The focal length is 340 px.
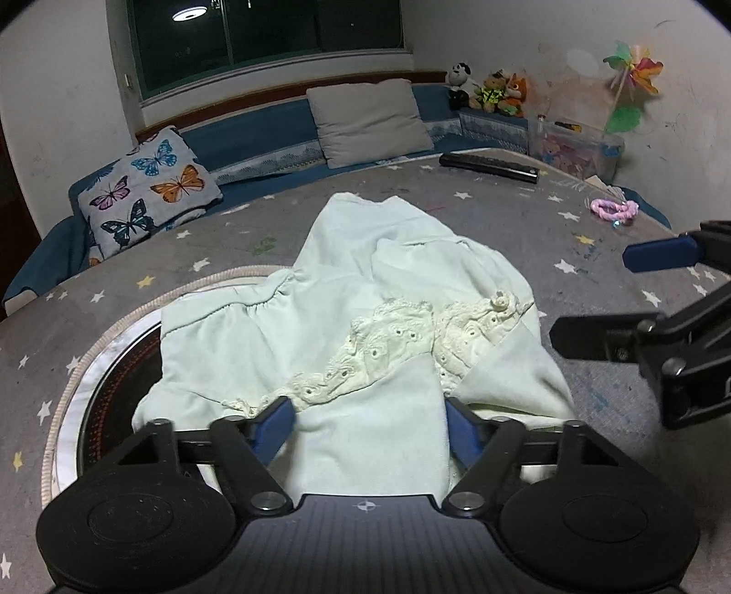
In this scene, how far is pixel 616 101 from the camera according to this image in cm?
92.1

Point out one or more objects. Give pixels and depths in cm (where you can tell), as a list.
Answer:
- pale green garment [366, 283]
- star-patterned grey table [503, 238]: 32.5 cm
- round cooktop inset [105, 389]: 22.3 cm

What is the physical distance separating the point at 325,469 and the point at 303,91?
2.234 metres

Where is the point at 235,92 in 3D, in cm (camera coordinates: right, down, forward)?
(-92.6, -156.3, 180.4)

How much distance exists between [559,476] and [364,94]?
1.876m

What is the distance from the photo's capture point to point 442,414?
146 millimetres

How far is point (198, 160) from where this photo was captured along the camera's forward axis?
1.330m

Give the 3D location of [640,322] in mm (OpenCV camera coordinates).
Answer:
(93, 1, 90)

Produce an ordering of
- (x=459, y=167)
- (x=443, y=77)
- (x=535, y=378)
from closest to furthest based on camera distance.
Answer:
(x=535, y=378) → (x=459, y=167) → (x=443, y=77)

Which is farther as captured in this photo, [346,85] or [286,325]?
[346,85]

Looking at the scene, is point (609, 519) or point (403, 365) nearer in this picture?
point (609, 519)

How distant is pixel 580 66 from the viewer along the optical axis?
3.438 feet

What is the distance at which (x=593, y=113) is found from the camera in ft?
3.750

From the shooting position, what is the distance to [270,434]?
0.110 metres

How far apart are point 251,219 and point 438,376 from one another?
0.352m

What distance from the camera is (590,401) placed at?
0.178 m

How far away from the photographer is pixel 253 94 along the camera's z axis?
1.619 m

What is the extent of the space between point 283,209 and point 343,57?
2366 millimetres
